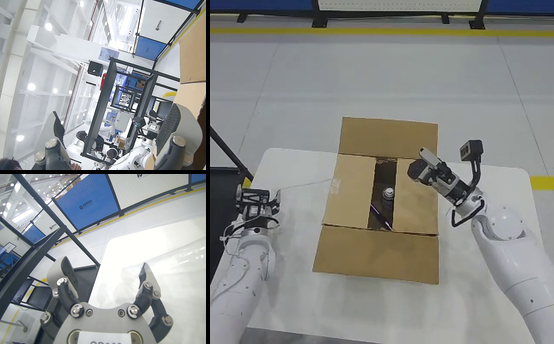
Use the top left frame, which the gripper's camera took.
Q: Tell me the distance from the viewpoint to the surface at 3,98.
Options: 110.7 inches | 51.1 inches
A: 110.7 inches
Q: How far is the surface at 4,120 from me, looking through this camera?
Options: 165.6 inches | 107.9 inches | 70.4 inches | 254.1 inches
A: 107.9 inches
Q: So how far away from us is the surface at 192,59 in this picture?
Options: 3.1 inches | 9.3 inches | 5.3 inches
A: 9.3 inches
Q: How far does the surface at 93,64 sit from the surface at 3,98?
Options: 400.8 inches | 193.6 inches | 93.5 inches | 829.7 inches
A: 93.5 inches
Q: camera distance: the surface at 146,161 less than the surface at 194,89?
Options: Yes | No
A: No
Q: What distance separates the surface at 121,166 from the camera?
Options: 64.7 inches | 119.4 inches | 19.0 inches | 35.0 inches
A: 19.0 inches
Q: Estimate how far from the lens the surface at 93,64 is.
Options: 148.4 inches | 300.8 inches | 73.2 inches
A: 148.4 inches
Q: How much distance lies between the surface at 194,89 and the surface at 121,166, point to point?
Options: 32.4 inches | 18.3 inches
A: 18.3 inches
